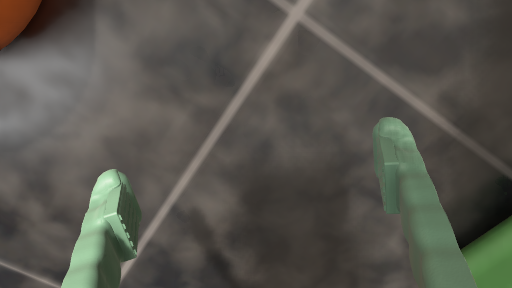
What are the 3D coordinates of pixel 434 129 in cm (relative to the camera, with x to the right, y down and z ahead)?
(15.6, -1.3, 29.2)

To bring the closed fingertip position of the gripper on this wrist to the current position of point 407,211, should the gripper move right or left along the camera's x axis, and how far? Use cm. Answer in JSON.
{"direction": "right", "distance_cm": 5.4}

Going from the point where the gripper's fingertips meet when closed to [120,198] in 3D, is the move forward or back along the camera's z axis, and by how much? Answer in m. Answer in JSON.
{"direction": "back", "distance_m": 0.024}

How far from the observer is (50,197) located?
0.311 meters

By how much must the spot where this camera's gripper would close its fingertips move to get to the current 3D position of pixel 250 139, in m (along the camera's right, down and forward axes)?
(-0.003, -0.018, 0.116)

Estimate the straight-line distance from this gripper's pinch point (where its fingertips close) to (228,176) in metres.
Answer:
0.133

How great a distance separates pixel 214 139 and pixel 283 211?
9.9 cm

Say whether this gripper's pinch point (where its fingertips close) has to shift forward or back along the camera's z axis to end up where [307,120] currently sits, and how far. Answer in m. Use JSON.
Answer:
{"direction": "forward", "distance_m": 0.110}

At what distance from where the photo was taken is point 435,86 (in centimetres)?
27.7

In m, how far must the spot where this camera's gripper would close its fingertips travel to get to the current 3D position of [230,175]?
0.132

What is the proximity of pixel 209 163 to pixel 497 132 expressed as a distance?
25.6 cm

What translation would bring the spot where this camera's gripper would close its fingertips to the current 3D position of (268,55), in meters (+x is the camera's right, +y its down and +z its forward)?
(0.012, -0.084, 0.087)

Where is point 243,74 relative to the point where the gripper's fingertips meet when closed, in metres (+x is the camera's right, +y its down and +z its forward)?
(-0.008, -0.070, 0.093)

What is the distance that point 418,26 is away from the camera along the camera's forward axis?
0.844 ft

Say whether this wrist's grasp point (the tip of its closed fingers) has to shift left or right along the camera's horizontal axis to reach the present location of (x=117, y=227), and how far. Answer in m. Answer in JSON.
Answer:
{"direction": "left", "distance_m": 0.056}

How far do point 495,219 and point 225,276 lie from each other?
0.917ft

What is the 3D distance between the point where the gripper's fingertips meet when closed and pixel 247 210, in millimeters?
154

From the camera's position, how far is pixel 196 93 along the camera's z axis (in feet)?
0.901

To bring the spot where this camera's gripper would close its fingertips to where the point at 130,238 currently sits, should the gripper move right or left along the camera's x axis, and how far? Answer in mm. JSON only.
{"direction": "left", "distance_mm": 53}

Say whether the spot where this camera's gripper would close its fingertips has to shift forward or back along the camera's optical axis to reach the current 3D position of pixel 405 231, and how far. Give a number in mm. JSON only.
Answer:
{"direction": "back", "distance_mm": 55}
